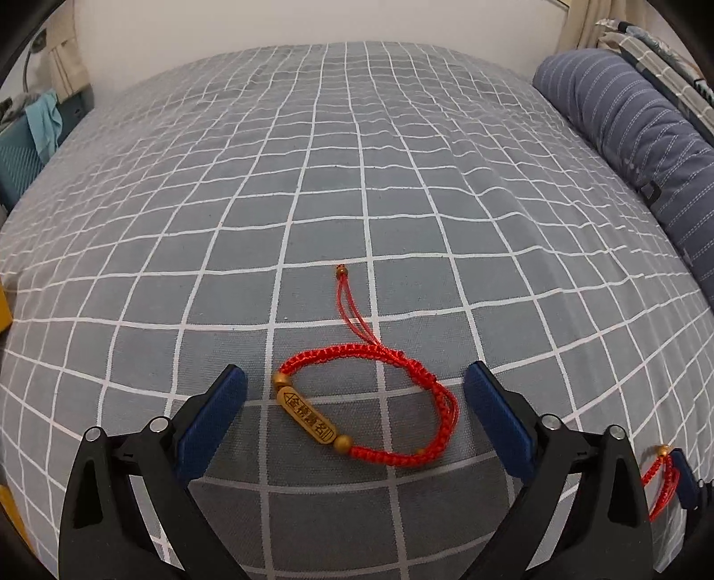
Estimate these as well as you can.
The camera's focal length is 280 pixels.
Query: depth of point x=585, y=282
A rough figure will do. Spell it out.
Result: fifteen centimetres
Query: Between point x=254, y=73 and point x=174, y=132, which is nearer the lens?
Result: point x=174, y=132
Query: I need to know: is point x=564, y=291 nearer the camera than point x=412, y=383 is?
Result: no
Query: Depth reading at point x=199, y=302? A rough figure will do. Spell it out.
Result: thirteen centimetres
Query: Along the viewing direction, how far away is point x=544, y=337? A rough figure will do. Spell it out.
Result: twelve centimetres
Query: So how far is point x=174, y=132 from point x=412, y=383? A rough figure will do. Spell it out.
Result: forty-five centimetres
